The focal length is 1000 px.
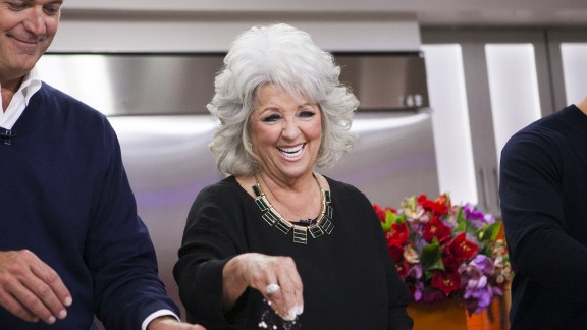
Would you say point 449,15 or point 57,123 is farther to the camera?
point 449,15

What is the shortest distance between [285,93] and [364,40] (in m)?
2.39

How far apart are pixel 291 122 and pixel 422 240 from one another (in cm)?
56

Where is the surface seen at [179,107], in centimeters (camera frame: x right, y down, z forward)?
(-45, -23, 401)

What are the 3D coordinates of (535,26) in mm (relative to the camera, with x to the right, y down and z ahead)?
(1191, -680, 4934)

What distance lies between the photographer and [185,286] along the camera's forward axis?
1876 millimetres

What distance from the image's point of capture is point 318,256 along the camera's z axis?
1.99 meters

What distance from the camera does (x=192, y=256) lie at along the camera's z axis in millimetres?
1917

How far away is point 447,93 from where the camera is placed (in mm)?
4760

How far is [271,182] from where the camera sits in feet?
6.86

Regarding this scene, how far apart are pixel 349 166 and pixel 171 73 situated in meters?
0.86

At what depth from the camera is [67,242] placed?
1.80 metres

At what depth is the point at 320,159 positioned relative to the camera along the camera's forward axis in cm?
220

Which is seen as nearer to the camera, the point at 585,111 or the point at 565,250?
the point at 565,250

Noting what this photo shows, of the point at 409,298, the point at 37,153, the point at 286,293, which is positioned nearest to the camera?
the point at 286,293

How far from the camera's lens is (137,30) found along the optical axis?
13.1 ft

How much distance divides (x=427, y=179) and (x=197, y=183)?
1.05m

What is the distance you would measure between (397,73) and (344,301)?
2.54 m

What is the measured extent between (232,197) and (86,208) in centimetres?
31

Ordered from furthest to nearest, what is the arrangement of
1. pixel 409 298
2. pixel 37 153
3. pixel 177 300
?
pixel 177 300, pixel 409 298, pixel 37 153

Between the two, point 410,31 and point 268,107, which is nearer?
point 268,107

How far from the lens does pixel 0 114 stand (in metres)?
1.80

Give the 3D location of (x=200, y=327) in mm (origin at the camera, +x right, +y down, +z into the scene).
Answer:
(-145, 252, 1555)
